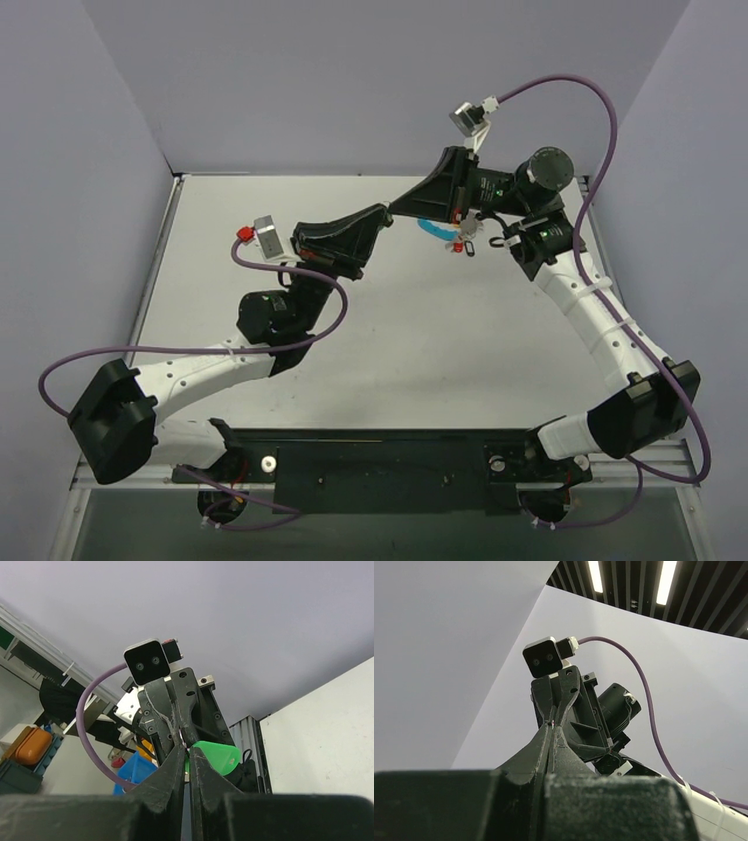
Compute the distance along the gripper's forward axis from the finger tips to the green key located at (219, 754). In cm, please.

2.8 centimeters

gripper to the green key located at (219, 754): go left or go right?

right

